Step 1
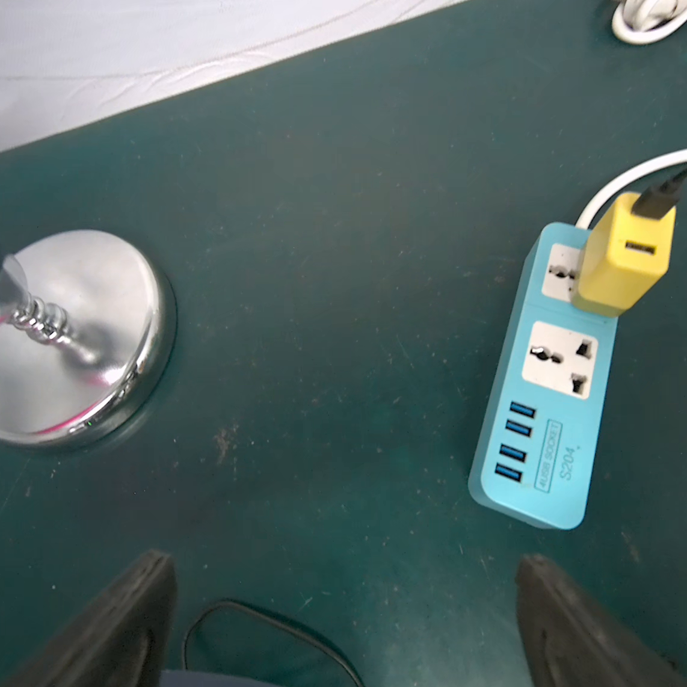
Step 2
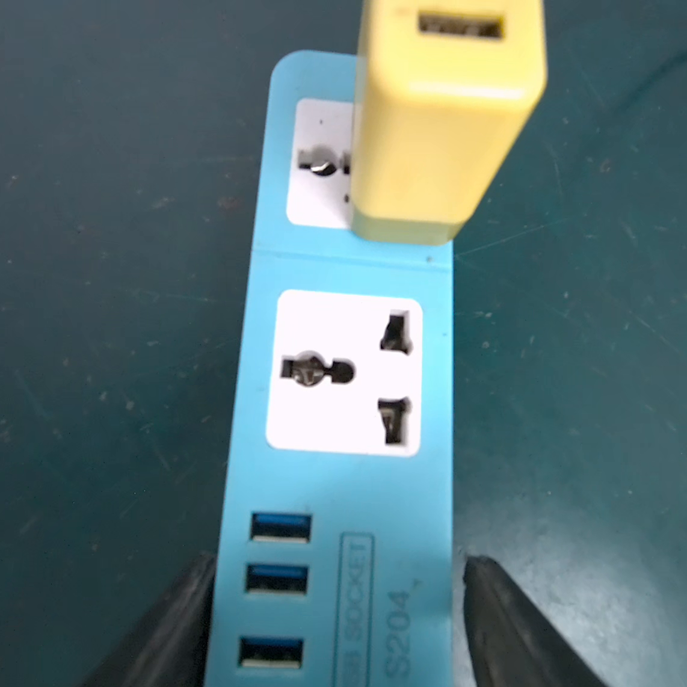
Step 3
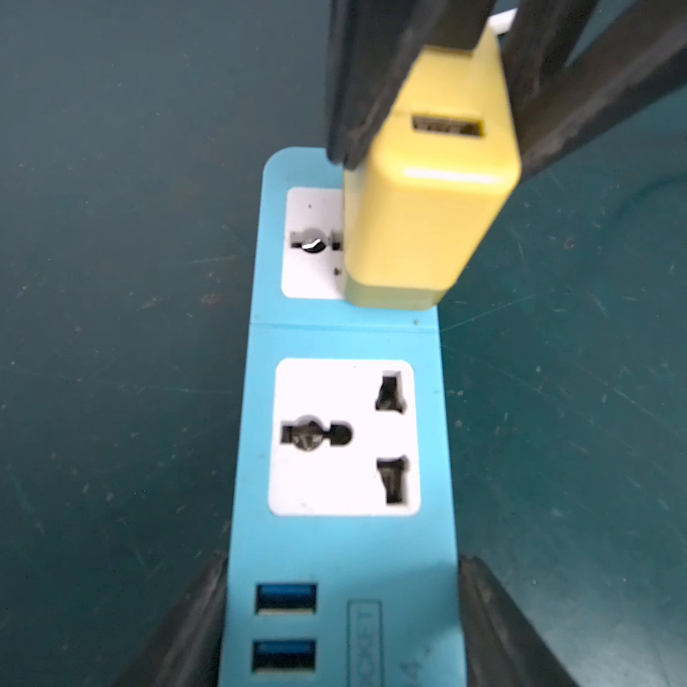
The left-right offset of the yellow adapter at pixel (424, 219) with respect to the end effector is 1.4 centimetres right.
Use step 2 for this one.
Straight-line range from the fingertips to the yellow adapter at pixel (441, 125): 9.1 centimetres.
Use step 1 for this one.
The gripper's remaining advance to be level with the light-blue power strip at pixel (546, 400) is 11.4 centimetres.
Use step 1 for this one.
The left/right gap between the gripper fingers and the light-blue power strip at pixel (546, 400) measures 10.4 centimetres right.
